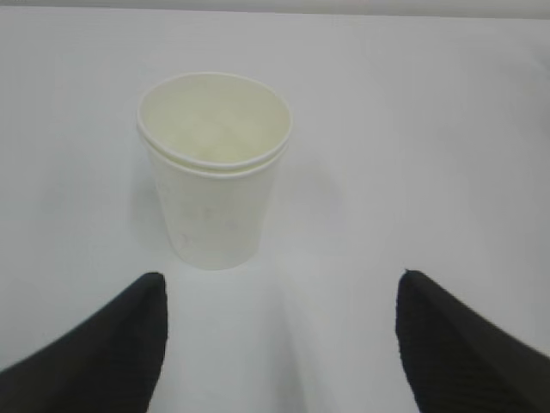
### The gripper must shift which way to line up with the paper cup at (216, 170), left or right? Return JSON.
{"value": "left"}

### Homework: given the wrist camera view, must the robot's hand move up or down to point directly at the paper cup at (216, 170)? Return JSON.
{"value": "up"}

